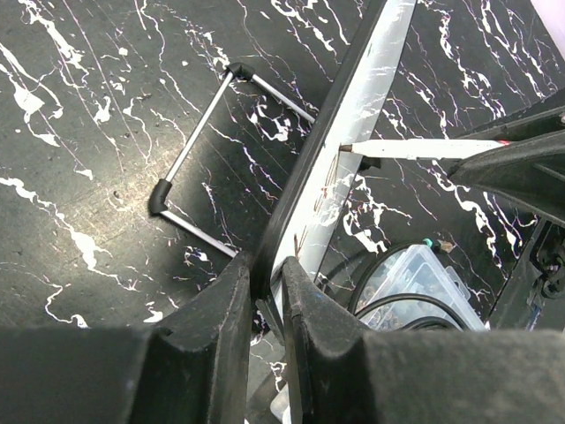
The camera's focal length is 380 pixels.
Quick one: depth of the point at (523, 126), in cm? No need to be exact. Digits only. 19
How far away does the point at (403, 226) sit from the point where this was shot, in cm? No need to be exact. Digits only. 41
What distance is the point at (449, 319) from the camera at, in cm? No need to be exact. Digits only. 34
